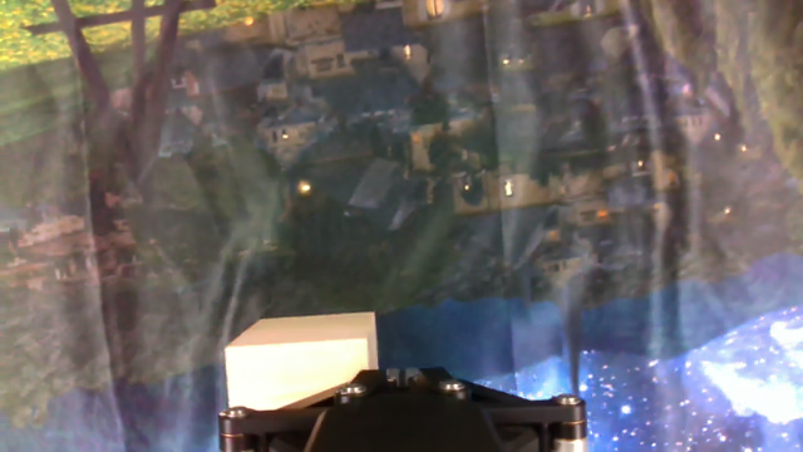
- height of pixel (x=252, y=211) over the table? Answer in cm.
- 0.0 cm.
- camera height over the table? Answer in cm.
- 29.4 cm.
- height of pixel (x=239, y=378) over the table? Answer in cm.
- 5.8 cm.
